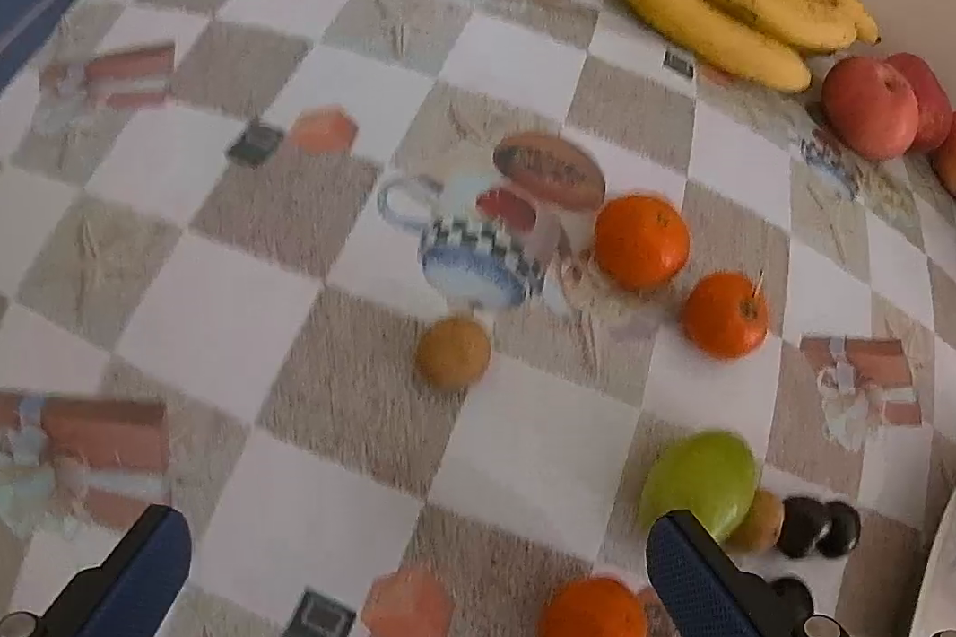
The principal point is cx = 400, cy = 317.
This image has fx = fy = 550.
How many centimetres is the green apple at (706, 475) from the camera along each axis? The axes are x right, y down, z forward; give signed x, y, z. 9.8, 4.2, 16.3
